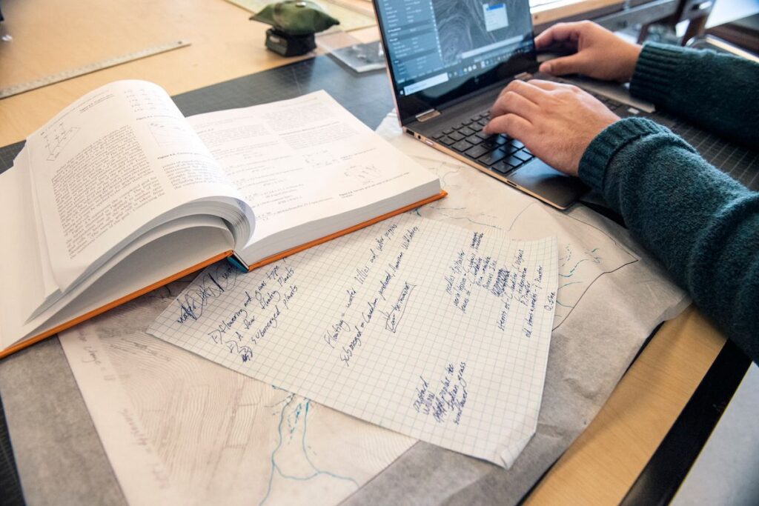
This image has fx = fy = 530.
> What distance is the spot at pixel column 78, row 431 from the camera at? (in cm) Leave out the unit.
30.4
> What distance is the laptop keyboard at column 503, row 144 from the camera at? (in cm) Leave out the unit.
51.2
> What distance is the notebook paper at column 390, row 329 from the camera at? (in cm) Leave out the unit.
35.2
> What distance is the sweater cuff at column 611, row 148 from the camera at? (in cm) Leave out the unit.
43.0
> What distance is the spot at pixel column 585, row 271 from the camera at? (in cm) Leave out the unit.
39.3
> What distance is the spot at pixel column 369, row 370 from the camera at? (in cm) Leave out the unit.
33.0
